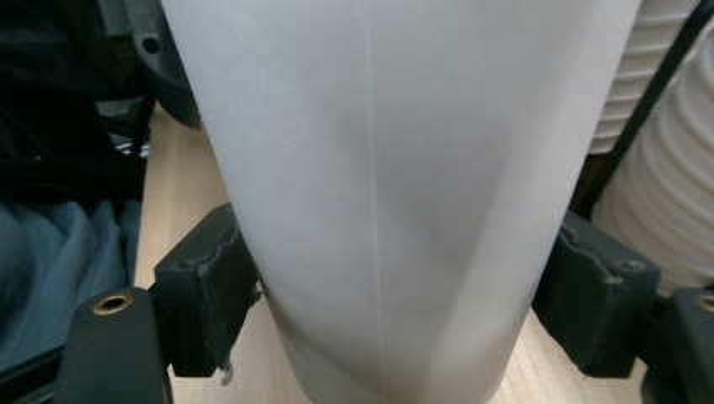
[INFO] the spot at pixel (69,217)/the spot at pixel (558,182) farther from lens: the spot at pixel (69,217)
[INFO] measured depth of the spot at pixel (490,384): 8.7 centimetres
[INFO] the spot at pixel (110,228) depth estimate: 27.2 centimetres
[INFO] the spot at pixel (625,288) depth (from camera): 6.5 centimetres
[INFO] range to the spot at pixel (170,273): 6.6 centimetres
[INFO] the spot at pixel (625,288)–the spot at pixel (110,228) distance: 31.1 centimetres
[INFO] distance the spot at pixel (69,217) to the spot at pixel (558,182): 31.1 centimetres
